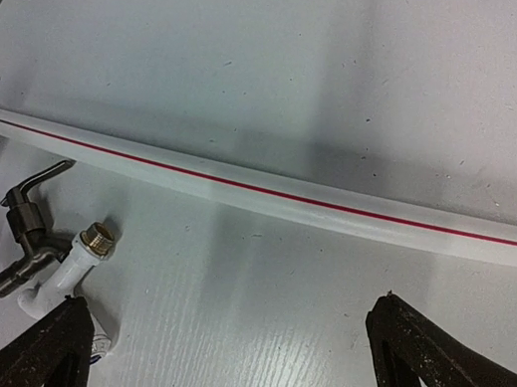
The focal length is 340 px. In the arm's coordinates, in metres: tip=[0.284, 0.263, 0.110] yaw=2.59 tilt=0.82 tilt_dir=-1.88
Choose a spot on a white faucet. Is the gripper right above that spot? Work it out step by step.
White faucet: pixel (92, 245)
Going straight down, the gripper lands at: (280, 289)
Gap right in the picture ≈ -0.124 m
Gap up in the picture ≈ 0.026 m
Picture right, in the arm's axes = (cos(yaw), sin(yaw)) = (cos(2.59), sin(2.59)) = (-0.852, 0.524)
Picture up, in the arm's axes = (-sin(yaw), cos(yaw)) = (-0.524, -0.852)
Move = gap right × picture right + gap up × picture up = -0.124 × (-0.852, 0.524) + 0.026 × (-0.524, -0.852) = (0.092, -0.087) m
New position = tip + move = (0.284, 0.263) + (0.092, -0.087) = (0.376, 0.176) m
Distance to move = √(0.092² + (-0.087)²) = 0.127 m
Lined up (within 0.02 m)? 0.127 ≥ 0.02, so no
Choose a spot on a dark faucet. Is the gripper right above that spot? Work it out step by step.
Dark faucet: pixel (43, 248)
Going straight down, the gripper lands at: (280, 289)
Gap right in the picture ≈ -0.176 m
Gap up in the picture ≈ 0.021 m
Picture right, in the arm's axes = (cos(yaw), sin(yaw)) = (cos(2.59), sin(2.59)) = (-0.852, 0.524)
Picture up, in the arm's axes = (-sin(yaw), cos(yaw)) = (-0.524, -0.852)
Move = gap right × picture right + gap up × picture up = -0.176 × (-0.852, 0.524) + 0.021 × (-0.524, -0.852) = (0.139, -0.110) m
New position = tip + move = (0.284, 0.263) + (0.139, -0.110) = (0.423, 0.153) m
Distance to move = √(0.139² + (-0.110)²) = 0.177 m
Lined up (within 0.02 m)? 0.177 ≥ 0.02, so no
